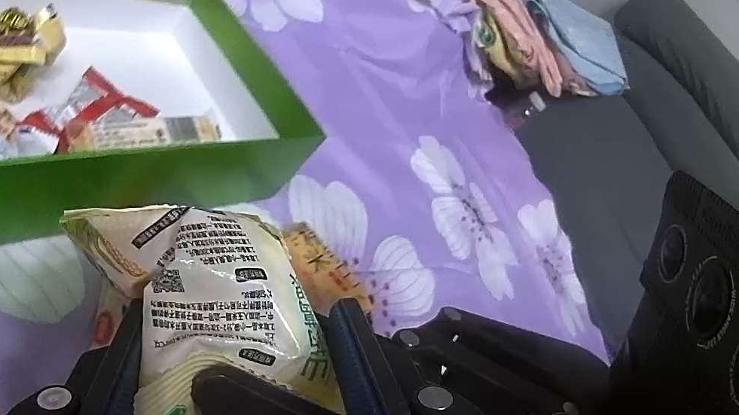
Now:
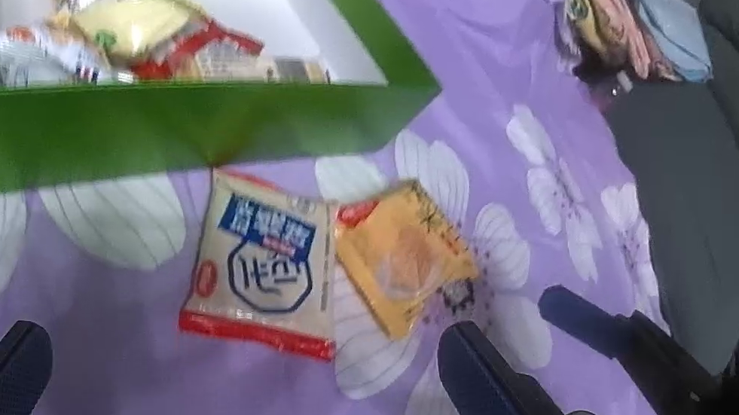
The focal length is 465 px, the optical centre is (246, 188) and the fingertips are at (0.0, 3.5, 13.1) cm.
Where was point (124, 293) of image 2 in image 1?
[31, 344]
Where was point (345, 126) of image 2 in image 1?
[237, 178]
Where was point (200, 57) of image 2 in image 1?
[95, 124]
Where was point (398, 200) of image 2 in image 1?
[288, 244]
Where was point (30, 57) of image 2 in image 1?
out of view
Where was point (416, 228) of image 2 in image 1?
[304, 269]
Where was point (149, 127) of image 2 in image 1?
[51, 193]
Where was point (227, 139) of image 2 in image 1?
[123, 199]
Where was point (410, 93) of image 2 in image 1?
[297, 142]
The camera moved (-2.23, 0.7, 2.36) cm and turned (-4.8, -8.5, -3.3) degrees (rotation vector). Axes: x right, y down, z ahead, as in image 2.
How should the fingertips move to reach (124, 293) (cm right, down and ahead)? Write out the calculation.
Match in image 1: (31, 344)
Lens distortion: too large to triangulate
Depth: about 19.2 cm
Right of the camera: about -5.3 cm
Down from the camera: about 4.5 cm
Offset = (right, down, depth) - fingertips = (-5.3, 4.5, 19.2) - (0.0, 3.5, 13.1) = (-5.3, 1.0, 6.1) cm
Between the fingers? no
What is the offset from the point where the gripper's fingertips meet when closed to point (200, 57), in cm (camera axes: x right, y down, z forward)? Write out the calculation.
Match in image 1: (95, 124)
Lens distortion: too large to triangulate
Depth: about 24.9 cm
Right of the camera: about -2.5 cm
Down from the camera: about -7.3 cm
Offset = (right, down, depth) - fingertips = (-2.5, -7.3, 24.9) - (0.0, 3.5, 13.1) = (-2.5, -10.8, 11.8) cm
Between the fingers? no
